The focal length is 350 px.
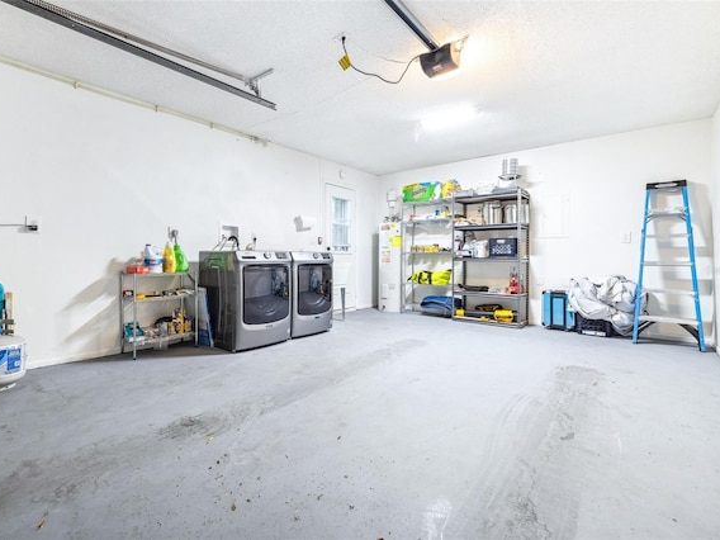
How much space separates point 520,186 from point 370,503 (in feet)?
16.5

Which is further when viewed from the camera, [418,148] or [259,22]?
[418,148]

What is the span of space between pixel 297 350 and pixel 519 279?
10.9 ft

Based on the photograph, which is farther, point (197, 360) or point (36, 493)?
point (197, 360)

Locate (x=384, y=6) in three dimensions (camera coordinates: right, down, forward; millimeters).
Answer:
(153, -1683, 2262)

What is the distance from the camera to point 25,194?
291 cm

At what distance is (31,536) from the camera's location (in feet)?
3.78

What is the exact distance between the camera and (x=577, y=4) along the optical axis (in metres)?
2.28

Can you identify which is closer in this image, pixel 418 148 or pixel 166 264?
pixel 166 264

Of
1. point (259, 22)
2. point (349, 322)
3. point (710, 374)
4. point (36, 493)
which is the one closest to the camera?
point (36, 493)

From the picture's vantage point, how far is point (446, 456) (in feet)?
5.58

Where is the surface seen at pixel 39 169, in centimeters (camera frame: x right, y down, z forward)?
(-280, -88, 297)

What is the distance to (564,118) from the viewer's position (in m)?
4.17

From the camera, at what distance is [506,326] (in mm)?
5111

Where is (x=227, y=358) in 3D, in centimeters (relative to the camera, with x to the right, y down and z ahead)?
(-129, 85, 337)

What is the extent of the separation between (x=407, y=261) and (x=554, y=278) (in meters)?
2.41

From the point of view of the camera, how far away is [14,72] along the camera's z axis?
2.85 metres

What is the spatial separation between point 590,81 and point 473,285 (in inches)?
124

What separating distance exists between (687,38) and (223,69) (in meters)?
3.57

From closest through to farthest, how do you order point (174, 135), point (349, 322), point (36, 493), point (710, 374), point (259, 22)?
point (36, 493) → point (259, 22) → point (710, 374) → point (174, 135) → point (349, 322)

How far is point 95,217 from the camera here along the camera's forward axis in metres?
3.31

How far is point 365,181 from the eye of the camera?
6.74 m

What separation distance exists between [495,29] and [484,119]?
5.67 ft
